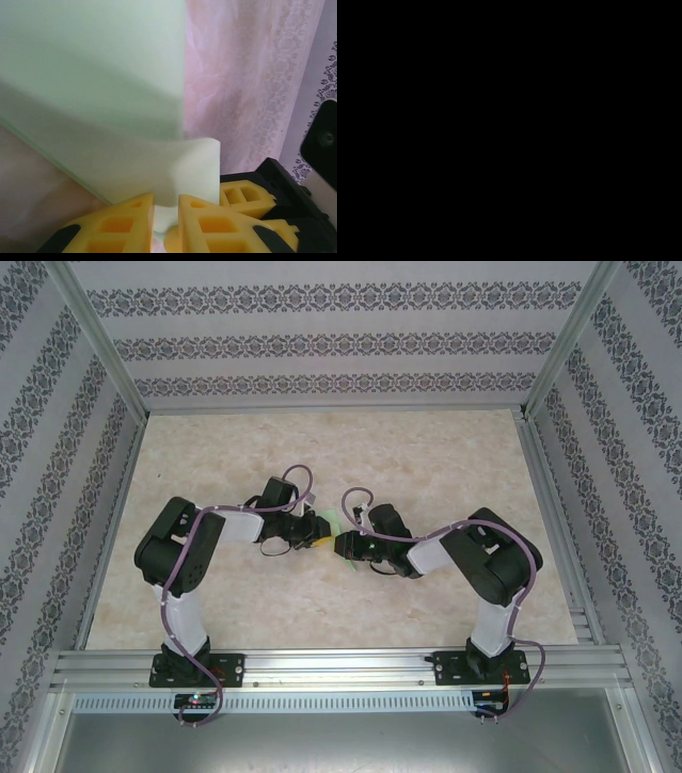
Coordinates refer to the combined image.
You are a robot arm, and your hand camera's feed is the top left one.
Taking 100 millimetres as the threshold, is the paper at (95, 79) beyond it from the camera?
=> no
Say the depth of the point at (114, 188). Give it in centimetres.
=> It's about 8.3 centimetres away.
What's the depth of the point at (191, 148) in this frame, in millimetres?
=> 106 millimetres or so.
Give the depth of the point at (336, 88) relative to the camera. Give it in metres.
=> Maybe 0.519 metres.
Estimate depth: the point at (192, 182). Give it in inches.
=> Approximately 4.2 inches.
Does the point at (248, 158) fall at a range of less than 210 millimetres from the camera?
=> no
